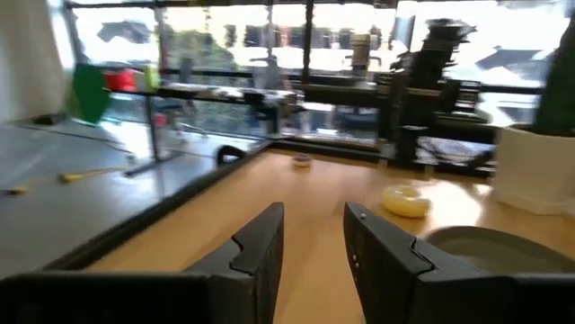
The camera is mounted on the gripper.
Only counting the approach direction, the cream donut at <404, 202> is forward of the fingertip plane by thirty-three centimetres.
The cream donut at <404, 202> lies to the gripper's right.
